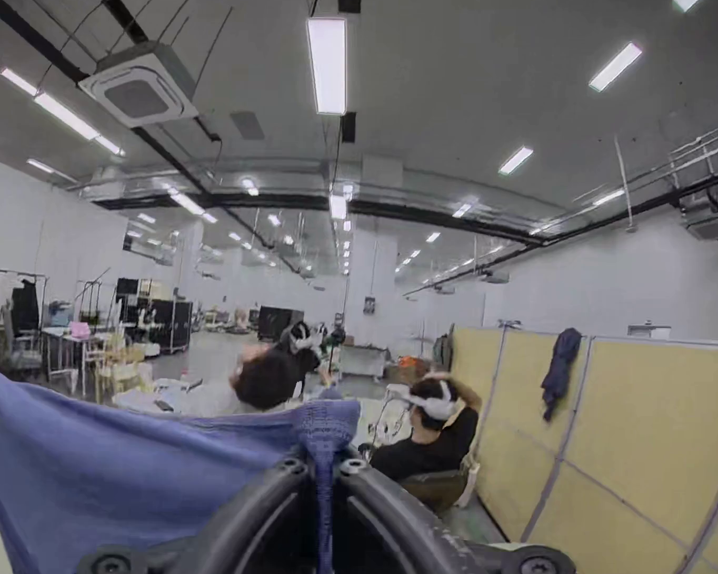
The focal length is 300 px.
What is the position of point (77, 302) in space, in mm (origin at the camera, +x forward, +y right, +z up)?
(3692, -4946, -128)

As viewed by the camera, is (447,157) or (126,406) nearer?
(126,406)

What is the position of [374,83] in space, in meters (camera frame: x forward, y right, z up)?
(4.479, 0.336, 3.552)

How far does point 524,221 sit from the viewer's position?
7.190m

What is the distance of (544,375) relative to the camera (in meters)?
1.599

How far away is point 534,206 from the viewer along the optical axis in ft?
24.526

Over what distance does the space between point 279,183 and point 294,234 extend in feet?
6.841

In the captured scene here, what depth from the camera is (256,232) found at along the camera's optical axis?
8.268 metres

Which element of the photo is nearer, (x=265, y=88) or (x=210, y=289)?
(x=265, y=88)

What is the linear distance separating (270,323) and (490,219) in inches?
265.15

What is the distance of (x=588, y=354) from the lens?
126.1 centimetres

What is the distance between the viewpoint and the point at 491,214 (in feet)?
23.345

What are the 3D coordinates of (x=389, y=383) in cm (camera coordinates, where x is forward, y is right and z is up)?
(630.6, 68.7, -210.5)

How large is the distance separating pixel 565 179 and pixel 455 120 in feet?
11.067

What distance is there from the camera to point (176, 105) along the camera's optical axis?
2304 millimetres

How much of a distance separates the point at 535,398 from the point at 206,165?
8171mm

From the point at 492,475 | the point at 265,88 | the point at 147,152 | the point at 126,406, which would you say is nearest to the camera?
the point at 126,406

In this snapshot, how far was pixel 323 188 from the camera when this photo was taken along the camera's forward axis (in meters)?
6.686

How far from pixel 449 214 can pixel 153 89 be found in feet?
19.201

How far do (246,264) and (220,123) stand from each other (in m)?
4.148

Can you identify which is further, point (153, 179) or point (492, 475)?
point (153, 179)

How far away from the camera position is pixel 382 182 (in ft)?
22.448

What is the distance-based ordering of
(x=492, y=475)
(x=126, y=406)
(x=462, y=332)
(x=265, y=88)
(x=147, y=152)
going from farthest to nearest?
(x=147, y=152) → (x=265, y=88) → (x=462, y=332) → (x=492, y=475) → (x=126, y=406)
